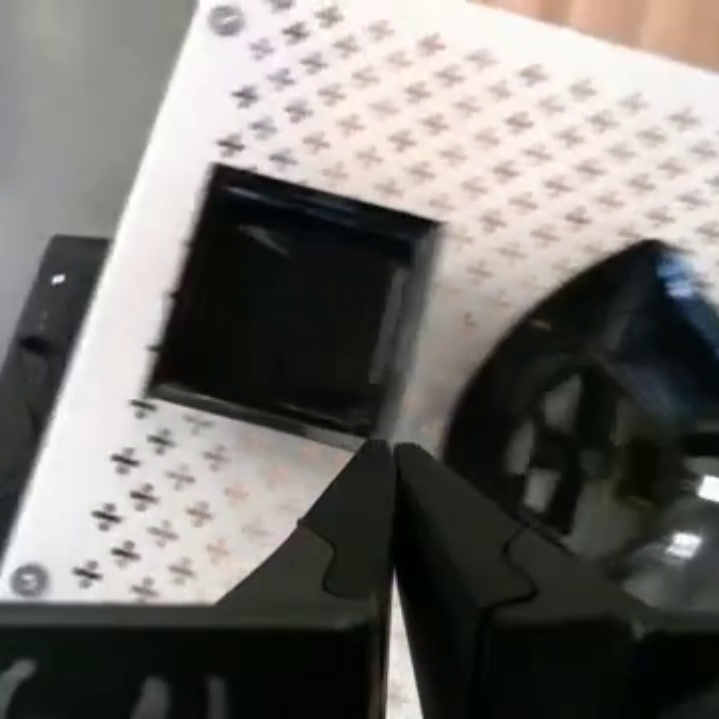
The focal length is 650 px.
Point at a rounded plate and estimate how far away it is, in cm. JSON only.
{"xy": [638, 440], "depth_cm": 15.5}
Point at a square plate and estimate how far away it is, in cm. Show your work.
Position in the image: (288, 330)
Endpoints: (263, 423), (325, 193)
Apparent span = sqrt((325 - 263)^2 + (423 - 193)^2) = 238 px
True span: about 6.2 cm
Distance = focal length * true span / apparent span = 650 * 6.2 / 238 = 16.9 cm
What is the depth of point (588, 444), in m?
0.15
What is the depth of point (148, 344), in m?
0.18
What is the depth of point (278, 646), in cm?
3.5
